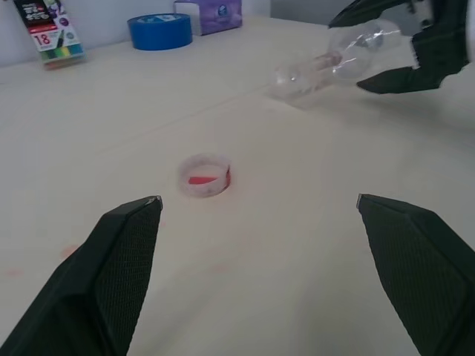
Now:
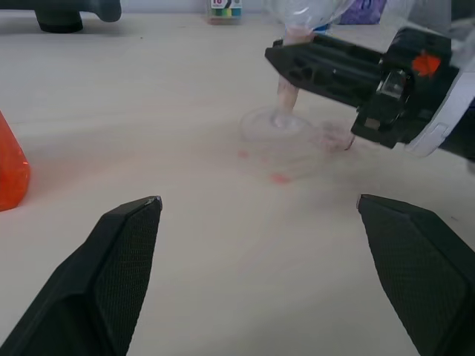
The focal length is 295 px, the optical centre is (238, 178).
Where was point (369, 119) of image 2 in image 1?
moved
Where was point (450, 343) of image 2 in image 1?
on the gripper
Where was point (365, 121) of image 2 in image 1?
moved
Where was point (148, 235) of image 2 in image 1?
on the gripper
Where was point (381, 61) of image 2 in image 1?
moved
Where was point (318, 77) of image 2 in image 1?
moved
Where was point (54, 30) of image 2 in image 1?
out of view
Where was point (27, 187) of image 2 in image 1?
out of view
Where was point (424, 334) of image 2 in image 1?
on the gripper
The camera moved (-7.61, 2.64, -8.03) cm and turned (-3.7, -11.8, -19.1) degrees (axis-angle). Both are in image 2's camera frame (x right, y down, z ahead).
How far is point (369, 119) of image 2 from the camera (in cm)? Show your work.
In image 1: it moved, so can't triangulate
Estimated depth ≈ 17.7 cm
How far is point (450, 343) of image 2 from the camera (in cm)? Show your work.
In image 1: it moves with the camera, so can't triangulate
Estimated depth ≈ 6.0 cm
